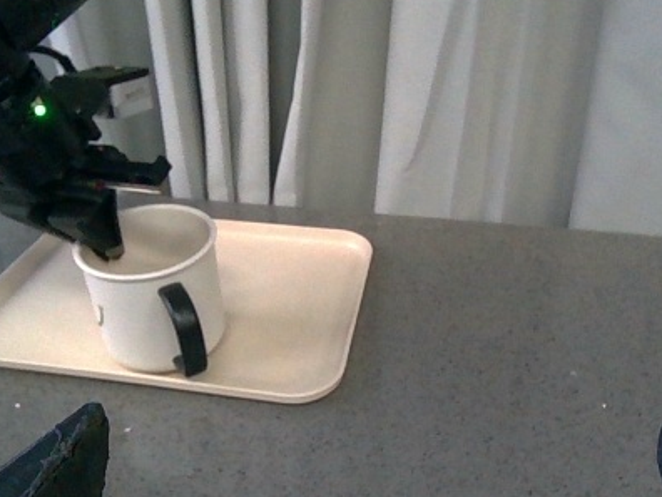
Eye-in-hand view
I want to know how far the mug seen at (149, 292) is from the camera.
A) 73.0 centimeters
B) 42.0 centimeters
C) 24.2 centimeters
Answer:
B)
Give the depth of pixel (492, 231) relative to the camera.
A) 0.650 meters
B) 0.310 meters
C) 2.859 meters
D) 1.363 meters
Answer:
A)
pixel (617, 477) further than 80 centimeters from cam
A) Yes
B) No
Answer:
B)
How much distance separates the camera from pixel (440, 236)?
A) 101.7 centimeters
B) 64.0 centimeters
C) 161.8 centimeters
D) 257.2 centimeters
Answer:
B)
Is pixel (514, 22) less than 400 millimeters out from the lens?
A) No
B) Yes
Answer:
A)
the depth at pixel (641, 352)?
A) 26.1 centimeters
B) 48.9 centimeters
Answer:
B)
